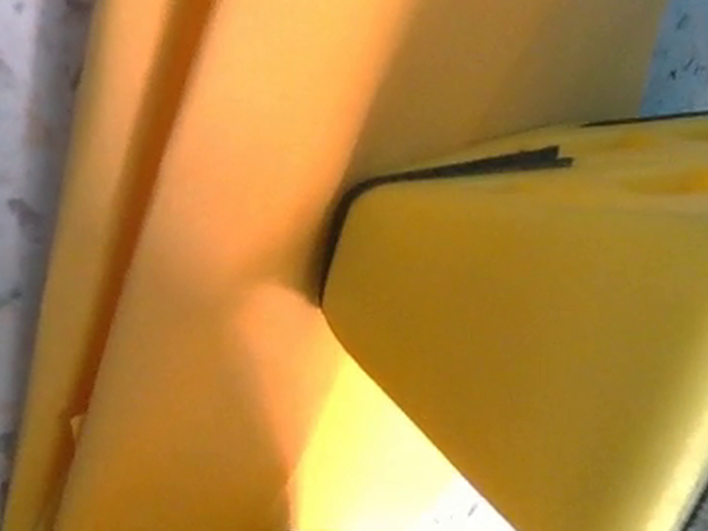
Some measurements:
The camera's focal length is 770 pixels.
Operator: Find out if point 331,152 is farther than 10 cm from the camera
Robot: no
